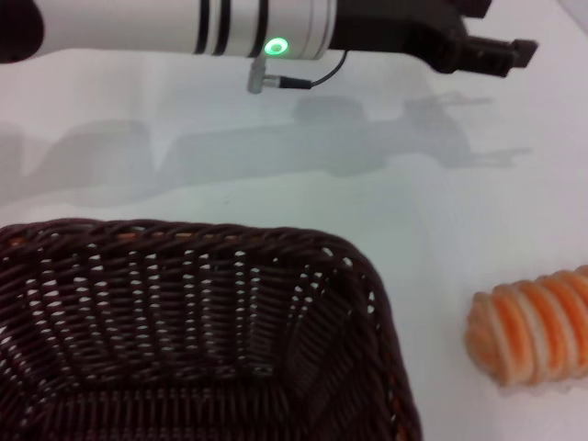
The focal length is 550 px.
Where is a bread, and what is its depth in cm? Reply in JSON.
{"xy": [527, 328], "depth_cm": 29.5}
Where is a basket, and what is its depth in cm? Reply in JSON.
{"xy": [148, 330], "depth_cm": 28.4}
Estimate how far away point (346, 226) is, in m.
0.388
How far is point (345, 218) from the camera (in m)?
0.393
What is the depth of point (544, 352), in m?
0.289
